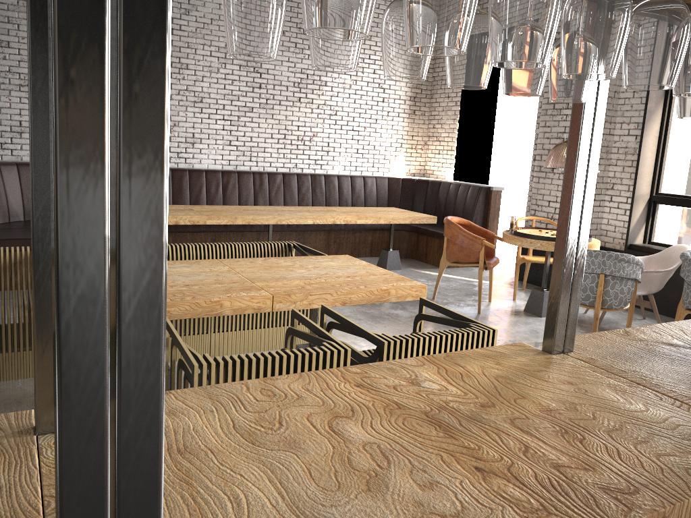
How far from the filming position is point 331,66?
3.49 ft

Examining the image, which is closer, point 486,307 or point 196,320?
point 196,320

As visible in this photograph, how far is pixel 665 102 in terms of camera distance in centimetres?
658

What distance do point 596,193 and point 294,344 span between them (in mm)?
5142

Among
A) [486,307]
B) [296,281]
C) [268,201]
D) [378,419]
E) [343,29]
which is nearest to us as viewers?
[343,29]

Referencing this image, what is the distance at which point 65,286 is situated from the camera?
0.44 metres

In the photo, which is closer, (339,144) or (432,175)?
(339,144)

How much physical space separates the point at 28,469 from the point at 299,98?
828cm

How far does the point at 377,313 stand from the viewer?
574cm

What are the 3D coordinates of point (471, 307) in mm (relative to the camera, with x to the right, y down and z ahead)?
(1299, 631, 6173)

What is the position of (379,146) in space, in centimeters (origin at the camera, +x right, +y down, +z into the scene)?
(55, -160, 957)

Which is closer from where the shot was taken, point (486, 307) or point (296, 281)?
point (296, 281)

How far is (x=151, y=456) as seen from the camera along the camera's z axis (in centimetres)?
50

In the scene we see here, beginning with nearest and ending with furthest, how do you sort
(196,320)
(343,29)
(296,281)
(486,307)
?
(343,29), (296,281), (196,320), (486,307)

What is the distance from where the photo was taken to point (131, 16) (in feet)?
1.42

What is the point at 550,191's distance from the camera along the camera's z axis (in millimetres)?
7297

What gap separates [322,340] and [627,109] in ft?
18.4

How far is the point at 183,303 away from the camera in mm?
2908

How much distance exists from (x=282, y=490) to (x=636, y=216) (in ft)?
22.1

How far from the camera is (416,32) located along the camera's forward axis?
753 millimetres

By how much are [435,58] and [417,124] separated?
3.61 ft

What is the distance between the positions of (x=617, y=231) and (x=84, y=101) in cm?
726

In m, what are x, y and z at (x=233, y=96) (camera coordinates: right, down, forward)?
(-1.55, -2.09, 8.30)
